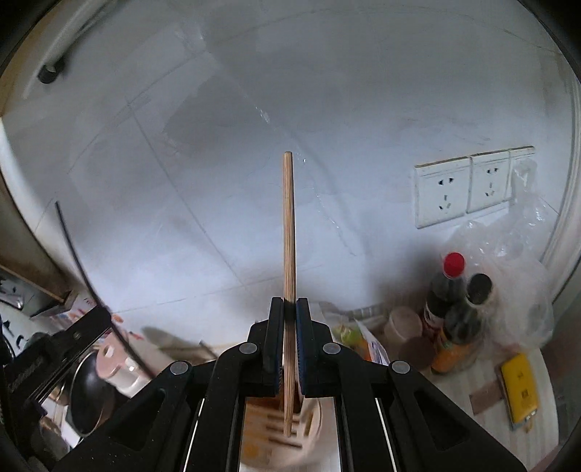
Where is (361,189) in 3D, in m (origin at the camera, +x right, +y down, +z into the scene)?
(0.075, -0.058, 0.223)

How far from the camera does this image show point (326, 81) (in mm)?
153

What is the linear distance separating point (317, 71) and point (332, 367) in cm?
20.4

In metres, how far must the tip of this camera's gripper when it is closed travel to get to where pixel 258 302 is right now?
0.235

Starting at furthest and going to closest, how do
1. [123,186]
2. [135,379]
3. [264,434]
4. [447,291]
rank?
1. [135,379]
2. [447,291]
3. [123,186]
4. [264,434]

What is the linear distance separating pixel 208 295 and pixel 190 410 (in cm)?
30.7

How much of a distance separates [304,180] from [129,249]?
0.273 meters

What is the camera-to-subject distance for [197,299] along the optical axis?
0.348 metres

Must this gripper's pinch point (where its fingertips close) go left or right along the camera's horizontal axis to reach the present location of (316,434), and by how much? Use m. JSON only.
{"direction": "right", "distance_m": 0.025}

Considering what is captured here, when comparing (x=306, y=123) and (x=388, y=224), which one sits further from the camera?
(x=388, y=224)

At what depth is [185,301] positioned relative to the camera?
1.161ft

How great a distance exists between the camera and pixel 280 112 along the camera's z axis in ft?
0.568

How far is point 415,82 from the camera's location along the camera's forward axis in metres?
0.142

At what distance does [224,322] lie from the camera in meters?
0.396

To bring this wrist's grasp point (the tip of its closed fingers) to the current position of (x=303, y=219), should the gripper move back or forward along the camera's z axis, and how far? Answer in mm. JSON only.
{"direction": "forward", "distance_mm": 120}

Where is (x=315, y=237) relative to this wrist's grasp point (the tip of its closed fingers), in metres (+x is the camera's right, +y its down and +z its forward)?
(0.029, -0.045, 0.137)

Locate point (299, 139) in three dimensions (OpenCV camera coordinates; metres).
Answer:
(0.009, -0.097, 0.190)

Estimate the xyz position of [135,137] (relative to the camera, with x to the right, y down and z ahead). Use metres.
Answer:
(-0.163, -0.113, 0.176)

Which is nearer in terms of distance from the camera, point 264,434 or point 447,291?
point 264,434

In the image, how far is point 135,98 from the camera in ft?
0.484

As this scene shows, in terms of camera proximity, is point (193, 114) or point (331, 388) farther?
point (193, 114)

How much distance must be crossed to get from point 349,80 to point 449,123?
0.114 metres

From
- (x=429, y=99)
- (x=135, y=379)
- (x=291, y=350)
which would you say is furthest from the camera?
(x=135, y=379)

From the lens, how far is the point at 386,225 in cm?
25.4

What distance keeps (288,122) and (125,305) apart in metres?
0.474

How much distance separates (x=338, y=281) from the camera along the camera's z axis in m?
0.318
